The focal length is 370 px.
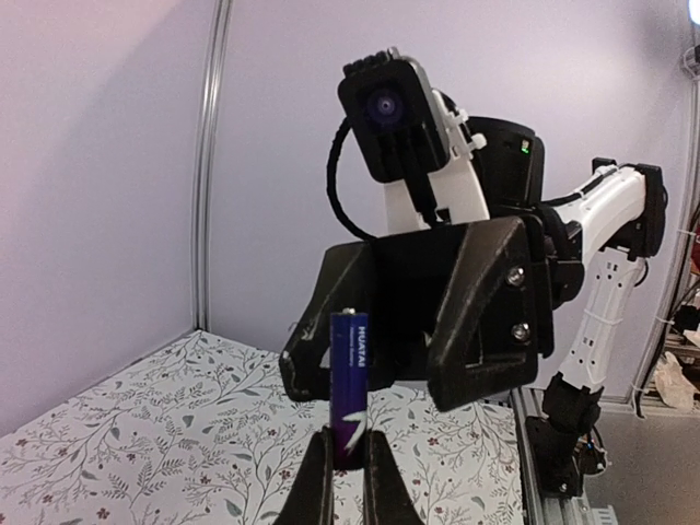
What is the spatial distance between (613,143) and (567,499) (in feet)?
1.99

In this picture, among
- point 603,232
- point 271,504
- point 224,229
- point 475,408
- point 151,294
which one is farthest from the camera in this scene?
point 224,229

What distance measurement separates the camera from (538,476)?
17.14 inches

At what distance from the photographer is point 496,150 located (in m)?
0.21

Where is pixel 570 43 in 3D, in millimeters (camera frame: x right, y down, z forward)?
(422, -404, 537)

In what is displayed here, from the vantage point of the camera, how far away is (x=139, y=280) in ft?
2.17

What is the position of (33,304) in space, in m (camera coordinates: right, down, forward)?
(-0.476, 0.071, 0.426)

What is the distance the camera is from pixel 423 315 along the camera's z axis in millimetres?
160

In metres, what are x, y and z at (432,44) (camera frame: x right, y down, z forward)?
(0.162, -0.403, 0.615)

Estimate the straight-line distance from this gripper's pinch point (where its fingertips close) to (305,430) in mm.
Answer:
493

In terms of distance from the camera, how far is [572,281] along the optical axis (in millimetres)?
239

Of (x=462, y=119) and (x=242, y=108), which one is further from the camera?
(x=242, y=108)

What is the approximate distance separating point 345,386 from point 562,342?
738mm

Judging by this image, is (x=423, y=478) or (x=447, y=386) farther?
(x=423, y=478)

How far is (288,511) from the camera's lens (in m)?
0.06

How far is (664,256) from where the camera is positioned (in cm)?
55.3

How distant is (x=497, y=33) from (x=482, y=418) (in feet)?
2.32

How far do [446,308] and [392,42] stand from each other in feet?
2.28

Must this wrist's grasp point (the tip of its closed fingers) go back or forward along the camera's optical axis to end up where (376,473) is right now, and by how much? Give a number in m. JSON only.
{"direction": "back", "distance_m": 0.022}

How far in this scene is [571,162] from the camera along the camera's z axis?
0.59 metres

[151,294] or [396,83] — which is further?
[151,294]

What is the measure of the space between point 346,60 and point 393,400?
65.4 centimetres

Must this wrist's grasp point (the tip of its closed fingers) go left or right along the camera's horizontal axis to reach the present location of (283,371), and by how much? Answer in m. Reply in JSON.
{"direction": "left", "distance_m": 0.018}

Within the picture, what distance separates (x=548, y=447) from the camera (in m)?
0.47

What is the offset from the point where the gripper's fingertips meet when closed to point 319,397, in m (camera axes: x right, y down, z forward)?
(-0.009, -0.009, 0.016)

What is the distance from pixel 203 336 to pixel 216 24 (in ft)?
2.37

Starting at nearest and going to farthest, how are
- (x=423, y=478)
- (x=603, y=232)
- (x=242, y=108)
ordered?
1. (x=603, y=232)
2. (x=423, y=478)
3. (x=242, y=108)
